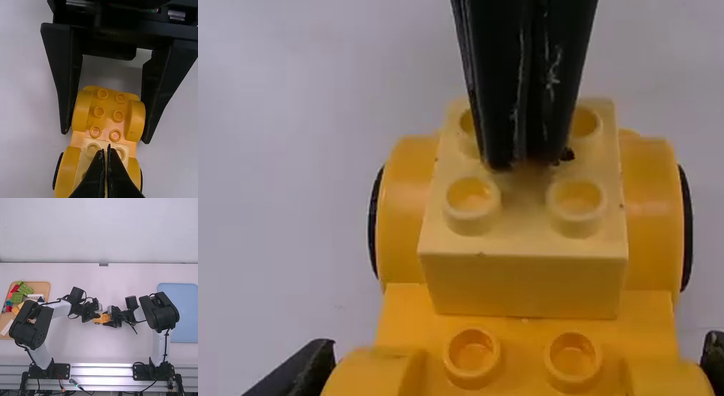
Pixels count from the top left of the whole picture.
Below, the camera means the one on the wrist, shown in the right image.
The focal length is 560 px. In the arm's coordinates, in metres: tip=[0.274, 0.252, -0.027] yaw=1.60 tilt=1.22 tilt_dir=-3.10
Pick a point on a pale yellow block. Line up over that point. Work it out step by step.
Pale yellow block: pixel (522, 283)
Going straight down, the gripper lands at: (520, 369)
Offset right in the image ≈ 0.001 m
Offset up in the image ≈ 0.007 m
Image right, in the arm's axes = (cos(yaw), sin(yaw)) = (cos(1.60), sin(1.60)) = (-0.029, 1.000)
Image up, in the arm's axes = (-sin(yaw), cos(yaw)) = (-1.000, -0.029)
Move = offset right × image right + offset up × image up = 0.001 × (-0.029, 1.000) + 0.007 × (-1.000, -0.029) = (-0.007, 0.001) m
Target = tip + move = (0.274, 0.252) + (-0.007, 0.001) = (0.267, 0.253) m
Distance to move = √((-0.007)² + 0.001²) = 0.007 m
Lined up before moving (within 0.02 m)? 0.007 < 0.02, so yes
